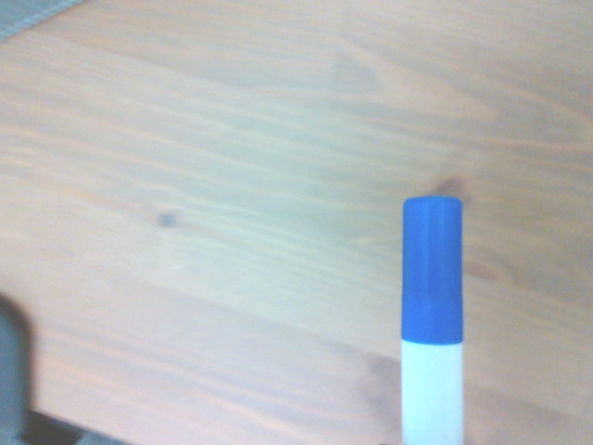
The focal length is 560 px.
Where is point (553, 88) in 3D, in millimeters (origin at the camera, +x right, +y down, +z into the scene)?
(87, -44, 193)

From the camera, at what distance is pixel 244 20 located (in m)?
0.20

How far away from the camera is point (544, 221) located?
20.3cm

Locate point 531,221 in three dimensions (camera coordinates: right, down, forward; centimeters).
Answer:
(8.4, 0.1, 20.4)

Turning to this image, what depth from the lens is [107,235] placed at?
235mm

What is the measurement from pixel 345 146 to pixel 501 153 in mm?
55

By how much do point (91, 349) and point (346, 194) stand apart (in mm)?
135

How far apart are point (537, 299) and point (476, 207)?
42mm

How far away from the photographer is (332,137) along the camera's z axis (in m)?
0.21

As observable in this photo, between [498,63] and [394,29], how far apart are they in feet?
0.12

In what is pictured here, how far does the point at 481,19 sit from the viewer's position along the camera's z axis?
0.19m

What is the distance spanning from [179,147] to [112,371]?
0.11 m

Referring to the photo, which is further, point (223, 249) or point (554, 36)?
point (223, 249)

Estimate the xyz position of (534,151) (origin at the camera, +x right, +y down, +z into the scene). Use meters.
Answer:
(0.083, -0.023, 0.198)

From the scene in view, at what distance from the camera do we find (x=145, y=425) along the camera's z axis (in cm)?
26.0

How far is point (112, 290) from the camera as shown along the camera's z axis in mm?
242

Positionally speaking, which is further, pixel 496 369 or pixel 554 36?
pixel 496 369

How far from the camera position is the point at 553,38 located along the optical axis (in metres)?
0.19

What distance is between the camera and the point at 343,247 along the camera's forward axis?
0.22 meters

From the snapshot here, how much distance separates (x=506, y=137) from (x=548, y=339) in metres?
0.08
